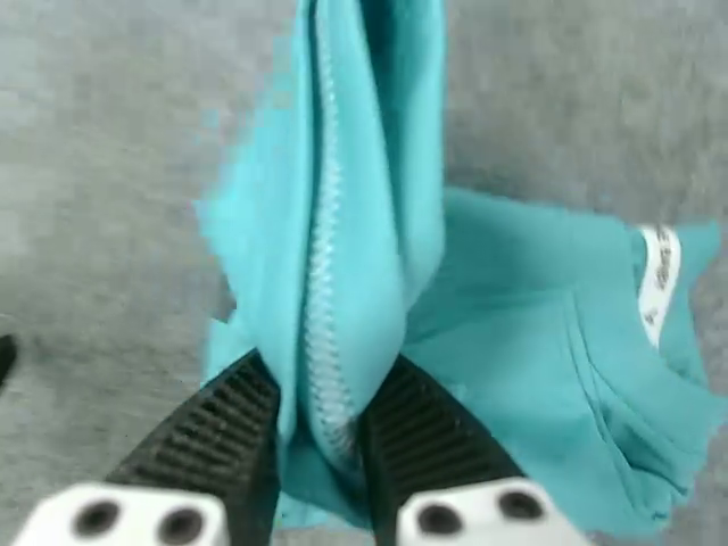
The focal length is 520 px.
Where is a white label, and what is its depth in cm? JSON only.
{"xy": [658, 273], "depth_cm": 16.7}
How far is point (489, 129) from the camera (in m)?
0.170
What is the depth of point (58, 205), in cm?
18.5
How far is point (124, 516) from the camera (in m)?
0.072
